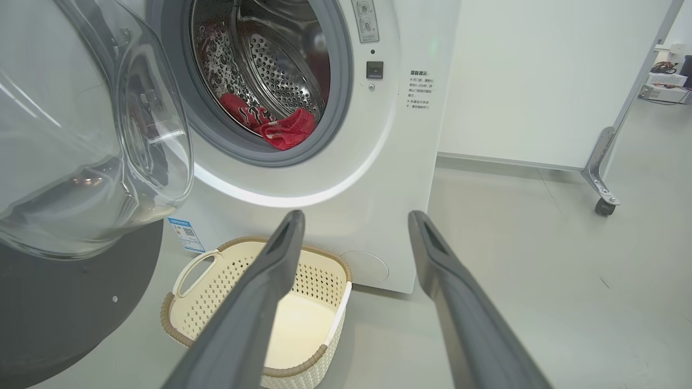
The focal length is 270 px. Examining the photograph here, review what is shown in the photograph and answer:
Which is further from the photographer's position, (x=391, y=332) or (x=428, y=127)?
(x=391, y=332)

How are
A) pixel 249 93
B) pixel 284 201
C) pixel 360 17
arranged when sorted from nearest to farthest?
pixel 360 17 < pixel 284 201 < pixel 249 93

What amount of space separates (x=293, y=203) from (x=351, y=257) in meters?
0.16

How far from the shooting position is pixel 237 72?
27.04 inches

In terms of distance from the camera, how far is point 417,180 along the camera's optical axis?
15.36 inches

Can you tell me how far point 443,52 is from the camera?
29.1 centimetres

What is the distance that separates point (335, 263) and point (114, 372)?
0.44 m

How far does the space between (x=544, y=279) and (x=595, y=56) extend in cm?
61.8

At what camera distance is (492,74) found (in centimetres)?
79.1

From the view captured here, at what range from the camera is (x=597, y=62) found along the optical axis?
2.274 ft

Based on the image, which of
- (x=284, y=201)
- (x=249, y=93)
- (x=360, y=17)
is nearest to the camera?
(x=360, y=17)

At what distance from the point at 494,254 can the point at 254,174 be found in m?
0.60

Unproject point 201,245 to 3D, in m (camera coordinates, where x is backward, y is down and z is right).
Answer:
(-0.628, 0.124, -0.339)

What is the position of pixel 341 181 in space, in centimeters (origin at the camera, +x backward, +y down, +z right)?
(-44.3, -1.8, -0.6)

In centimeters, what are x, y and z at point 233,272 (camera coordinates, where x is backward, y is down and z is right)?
(-53.8, 16.2, -22.6)

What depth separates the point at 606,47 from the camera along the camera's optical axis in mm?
666

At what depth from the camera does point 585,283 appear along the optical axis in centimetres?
59.5

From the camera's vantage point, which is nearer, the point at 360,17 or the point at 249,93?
the point at 360,17

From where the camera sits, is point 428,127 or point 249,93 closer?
point 428,127

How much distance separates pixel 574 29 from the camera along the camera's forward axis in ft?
2.19

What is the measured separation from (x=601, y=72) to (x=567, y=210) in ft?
1.33

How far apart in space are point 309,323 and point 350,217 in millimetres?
237

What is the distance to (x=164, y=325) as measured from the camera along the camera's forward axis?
1.208 feet
